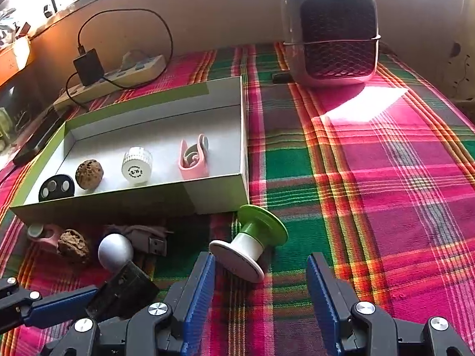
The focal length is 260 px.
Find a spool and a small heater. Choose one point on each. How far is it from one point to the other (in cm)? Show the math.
Spool: pixel (263, 230), depth ≈ 13.8 cm
Small heater: pixel (331, 22), depth ≈ 22.4 cm
Difference in the image plane ≈ 21.8 cm
Depth difference = 22.4 - 13.8 = 8.6 cm
Total distance = sqrt(difference in the image plane^2 + depth difference^2) = sqrt(21.8^2 + 8.6^2) = 23.4 cm
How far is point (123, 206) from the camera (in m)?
0.166
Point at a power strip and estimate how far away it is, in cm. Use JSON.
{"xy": [150, 67], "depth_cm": 37.3}
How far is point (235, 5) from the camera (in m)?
0.399
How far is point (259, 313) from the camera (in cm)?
12.9
